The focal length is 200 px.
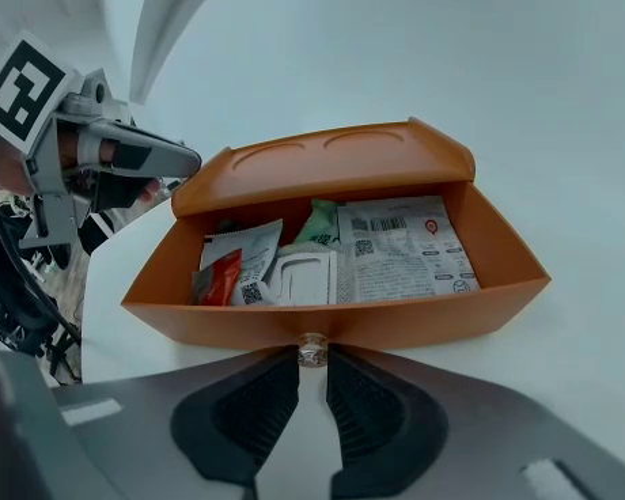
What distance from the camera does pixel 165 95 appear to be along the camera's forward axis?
1272 millimetres

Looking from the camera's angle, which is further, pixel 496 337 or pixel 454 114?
pixel 454 114

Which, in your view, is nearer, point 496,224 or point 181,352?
point 496,224

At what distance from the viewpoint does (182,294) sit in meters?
0.150

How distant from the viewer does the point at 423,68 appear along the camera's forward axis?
0.849 feet

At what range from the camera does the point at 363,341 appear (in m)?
0.115

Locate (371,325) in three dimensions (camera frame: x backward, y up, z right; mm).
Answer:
(-105, -41, 32)

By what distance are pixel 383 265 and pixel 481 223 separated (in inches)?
3.19

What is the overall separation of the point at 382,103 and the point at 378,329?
1.446ft

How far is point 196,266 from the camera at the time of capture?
0.163 meters

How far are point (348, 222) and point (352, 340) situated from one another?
93mm

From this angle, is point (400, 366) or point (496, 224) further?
point (496, 224)

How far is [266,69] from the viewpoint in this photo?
1.612 feet

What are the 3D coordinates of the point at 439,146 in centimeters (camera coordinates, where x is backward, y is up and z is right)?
(-14.8, 9.0, 10.9)

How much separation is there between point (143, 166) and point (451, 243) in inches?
10.07

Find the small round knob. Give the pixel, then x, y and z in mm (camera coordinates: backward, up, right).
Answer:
[313, 347], at (-106, -53, 0)

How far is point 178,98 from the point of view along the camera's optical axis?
109.9 cm

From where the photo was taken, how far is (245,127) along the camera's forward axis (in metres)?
0.767
